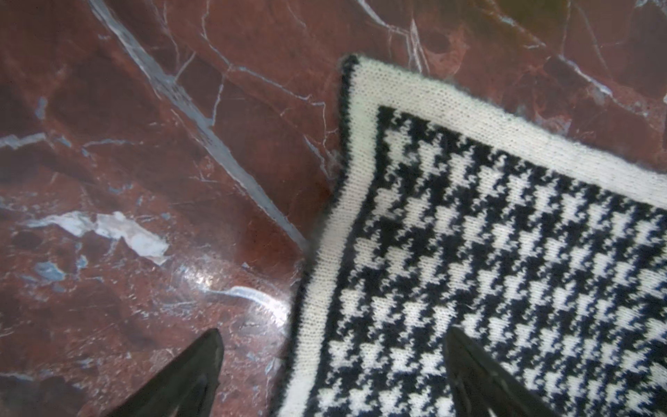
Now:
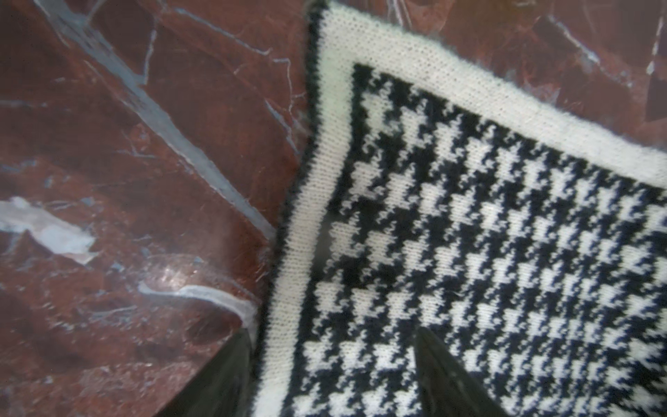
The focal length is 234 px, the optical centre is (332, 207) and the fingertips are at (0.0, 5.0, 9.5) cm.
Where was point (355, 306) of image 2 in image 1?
[374, 312]
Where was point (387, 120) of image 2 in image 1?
[406, 152]
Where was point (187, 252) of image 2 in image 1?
[237, 259]
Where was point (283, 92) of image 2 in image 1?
[319, 129]
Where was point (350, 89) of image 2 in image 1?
[375, 128]
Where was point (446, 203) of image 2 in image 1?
[460, 224]
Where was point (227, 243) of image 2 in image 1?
[269, 252]
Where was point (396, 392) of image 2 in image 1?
[410, 394]
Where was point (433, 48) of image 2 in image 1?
[448, 91]
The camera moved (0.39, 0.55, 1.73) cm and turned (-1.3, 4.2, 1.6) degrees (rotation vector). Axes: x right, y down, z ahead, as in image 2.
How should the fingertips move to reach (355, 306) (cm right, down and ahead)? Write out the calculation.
Match in image 1: (374, 312)
Lens distortion: small
With the camera's turn undone = (374, 312) rotated by (1.3, -4.2, -1.6) degrees = (359, 304)
Disparity in x = 359 − 355 = 4 px, too small to triangulate
Depth by eye ≈ 10.9 cm
Right of the camera ≈ 1.1 cm
Down from the camera ≈ 4.3 cm
Offset = (right, down, depth) − fingertips = (1.1, 4.3, 10.9) − (0.0, 5.0, 9.5) = (1.1, -0.7, 1.4) cm
Would closing now pinch that exact spot? no
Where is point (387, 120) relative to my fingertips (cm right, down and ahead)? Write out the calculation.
Match in image 1: (406, 152)
Lens distortion: small
With the camera's turn undone = (406, 152) rotated by (1.3, -4.2, -1.6) degrees = (386, 146)
Disparity in y = 146 − 120 = 26 px
Pixels from centre = 146 − 207 = -61 px
Depth = (focal length × move down − pixels from centre × move ahead) ÷ disparity = (234 × 0.55 − (-61) × 1.73) ÷ 26 = (128.7 − (-105.53)) ÷ 26 = 234.23 ÷ 26 = 9.0 cm
Right of the camera ≈ 2.2 cm
Down from the camera ≈ -3.1 cm
Offset = (right, down, depth) − fingertips = (2.2, -3.1, 9.0) − (0.0, 5.0, 9.5) = (2.2, -8.1, -0.5) cm
Would closing now pinch that exact spot? no
